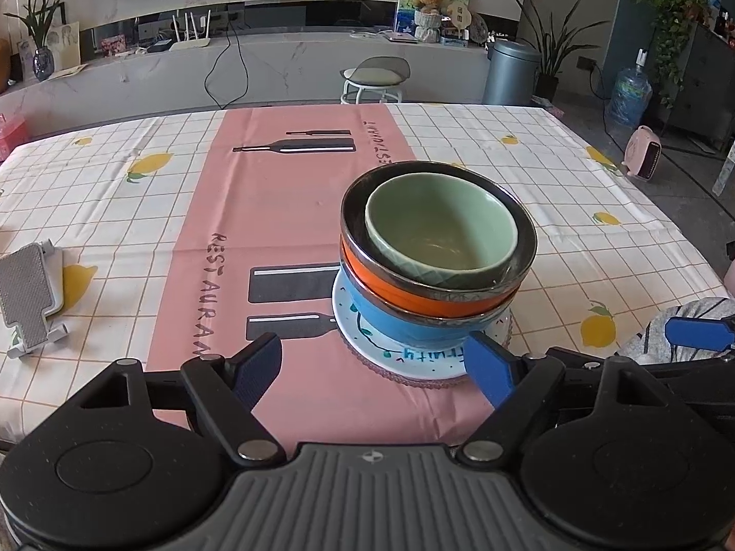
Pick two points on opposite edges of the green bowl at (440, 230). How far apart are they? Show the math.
Real size ~ 9.5 cm
Edge pixels: (367, 204), (510, 255)
Size in the image = sqrt((510 - 367)**2 + (255 - 204)**2) = 152 px
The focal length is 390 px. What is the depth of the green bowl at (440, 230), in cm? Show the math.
Depth = focal length * real size / size in the image = 390 * 9.5 / 152 = 24.4 cm
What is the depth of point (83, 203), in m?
0.405
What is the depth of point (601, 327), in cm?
32.4
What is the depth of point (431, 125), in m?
0.639
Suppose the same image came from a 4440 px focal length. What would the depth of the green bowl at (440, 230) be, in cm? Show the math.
Depth = focal length * real size / size in the image = 4440 * 9.5 / 152 = 277.5 cm
